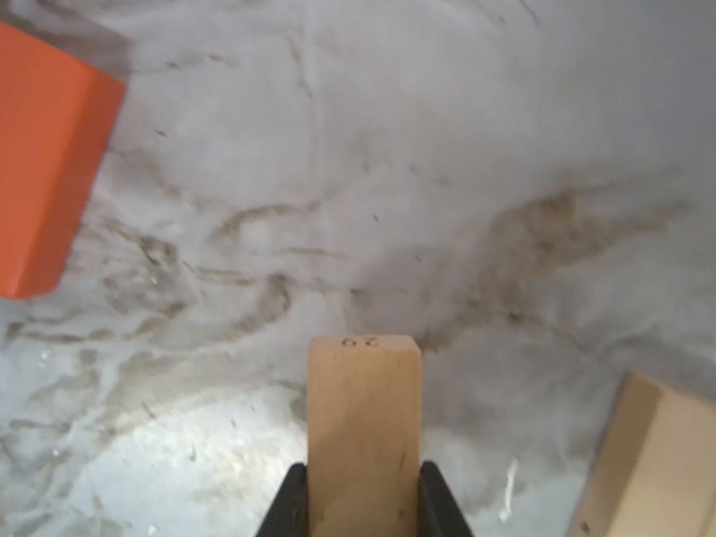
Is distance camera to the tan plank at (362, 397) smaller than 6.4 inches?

yep

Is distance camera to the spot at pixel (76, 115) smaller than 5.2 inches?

yep

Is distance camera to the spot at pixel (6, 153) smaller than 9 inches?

yep

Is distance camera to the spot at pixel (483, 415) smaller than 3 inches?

nope

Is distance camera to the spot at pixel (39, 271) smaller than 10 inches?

yep

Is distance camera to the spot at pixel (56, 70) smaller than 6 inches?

yep

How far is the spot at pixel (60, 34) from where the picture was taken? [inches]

4.3 inches

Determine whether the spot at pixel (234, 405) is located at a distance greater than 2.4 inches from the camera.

yep

